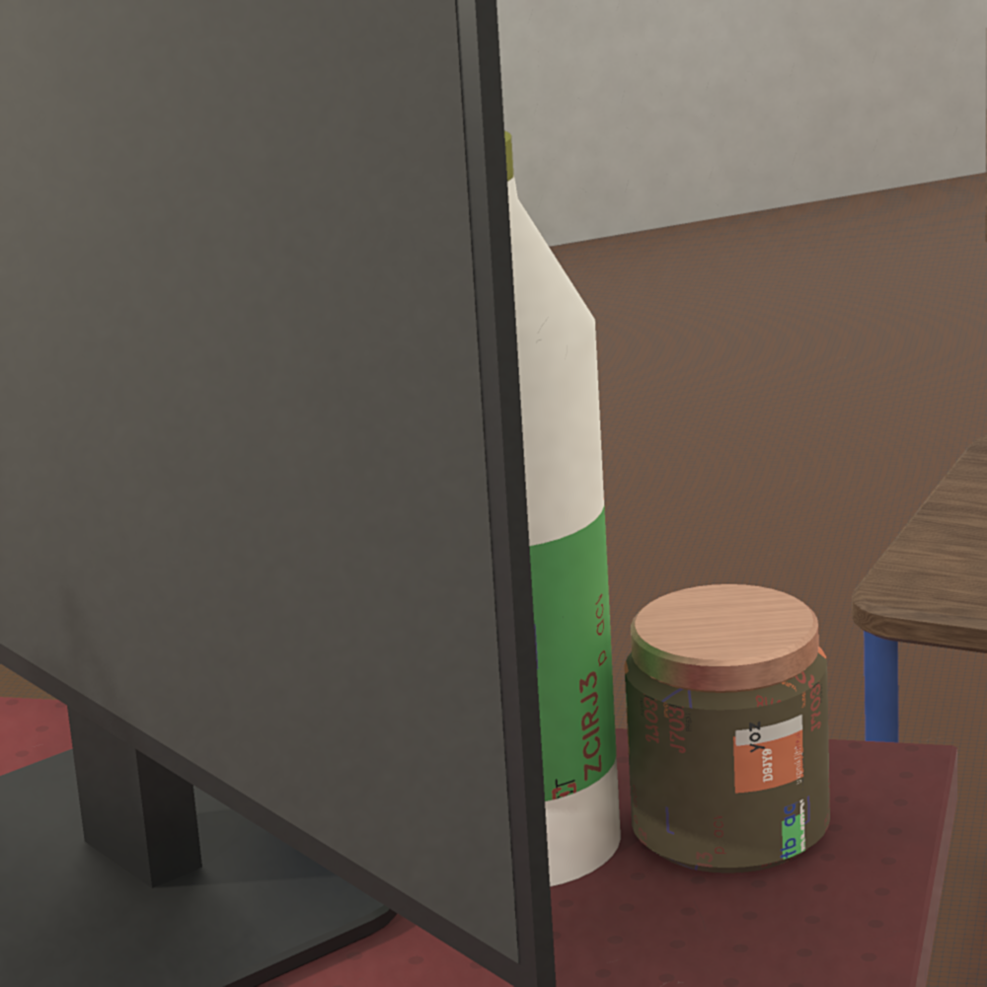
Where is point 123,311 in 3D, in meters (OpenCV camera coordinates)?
(-0.136, -0.067, 1.062)

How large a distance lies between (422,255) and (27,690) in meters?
2.553

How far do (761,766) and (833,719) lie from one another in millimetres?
2024

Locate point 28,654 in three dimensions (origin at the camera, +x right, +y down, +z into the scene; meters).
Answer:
(-0.195, 0.068, 1.214)

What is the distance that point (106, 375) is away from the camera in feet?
3.567

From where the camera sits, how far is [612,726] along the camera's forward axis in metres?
1.213

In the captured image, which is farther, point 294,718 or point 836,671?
point 836,671

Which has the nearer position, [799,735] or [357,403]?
[357,403]

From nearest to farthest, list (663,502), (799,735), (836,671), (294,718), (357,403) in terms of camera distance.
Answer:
(357,403)
(294,718)
(799,735)
(836,671)
(663,502)

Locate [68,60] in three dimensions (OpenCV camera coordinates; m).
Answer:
(-0.153, -0.156, 1.042)

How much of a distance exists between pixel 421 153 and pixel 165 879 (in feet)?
1.432

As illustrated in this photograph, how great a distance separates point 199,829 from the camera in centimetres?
125.0

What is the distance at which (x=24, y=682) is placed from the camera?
133.76 inches

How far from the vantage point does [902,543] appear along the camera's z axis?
247.8 cm

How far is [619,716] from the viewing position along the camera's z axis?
3.224 m

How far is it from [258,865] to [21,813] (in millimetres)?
123

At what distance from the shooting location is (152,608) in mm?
1111

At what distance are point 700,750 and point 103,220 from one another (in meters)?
0.331

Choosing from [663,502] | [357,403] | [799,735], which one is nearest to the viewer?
[357,403]

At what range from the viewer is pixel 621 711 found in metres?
3.235

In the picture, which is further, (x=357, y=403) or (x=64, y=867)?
(x=64, y=867)

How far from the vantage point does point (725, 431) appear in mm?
4007

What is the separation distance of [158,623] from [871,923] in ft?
1.021
